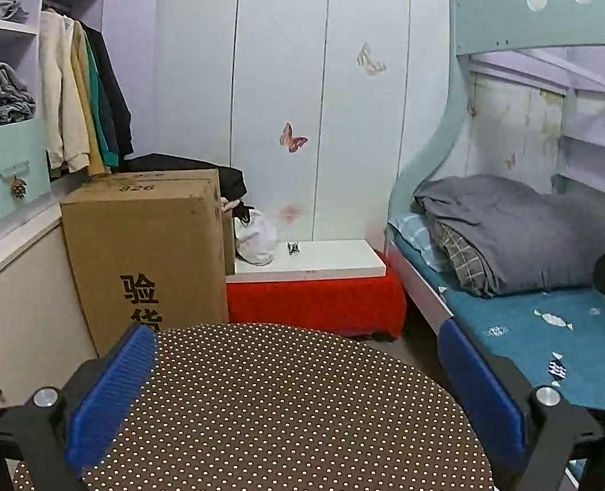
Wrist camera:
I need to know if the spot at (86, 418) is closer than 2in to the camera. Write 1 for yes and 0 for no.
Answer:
0
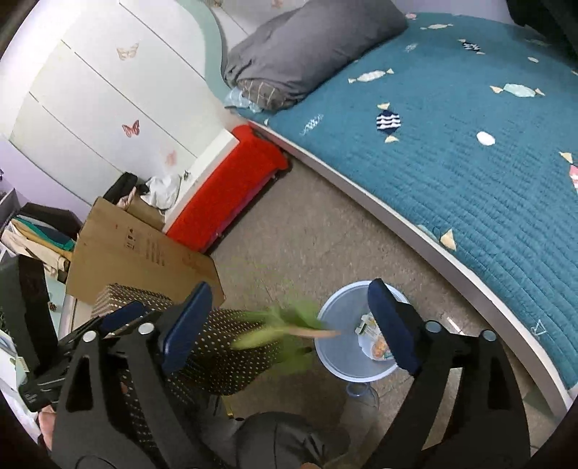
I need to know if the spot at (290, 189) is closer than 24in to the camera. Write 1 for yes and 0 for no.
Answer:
0
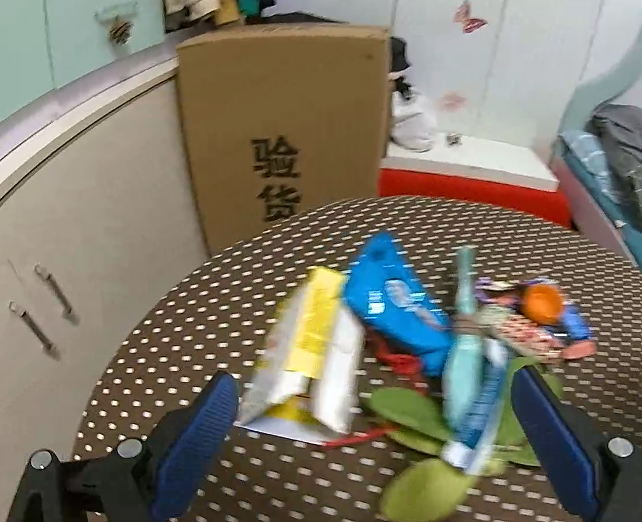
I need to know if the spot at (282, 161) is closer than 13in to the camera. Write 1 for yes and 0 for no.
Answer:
0
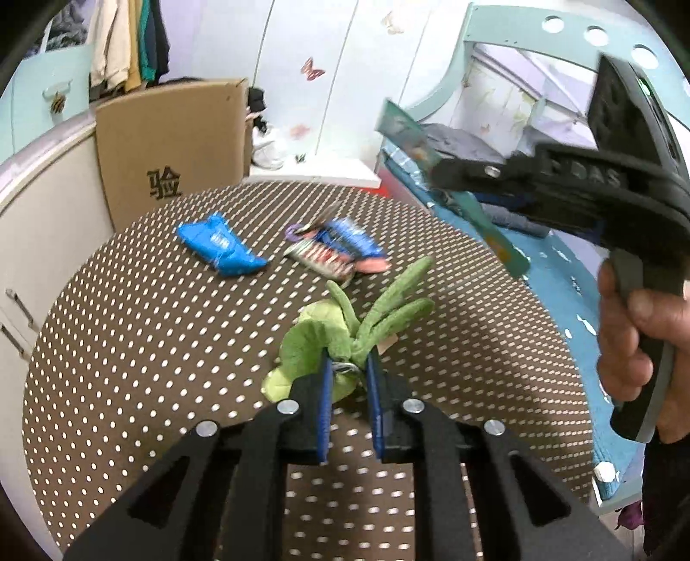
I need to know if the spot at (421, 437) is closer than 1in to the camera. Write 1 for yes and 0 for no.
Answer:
0
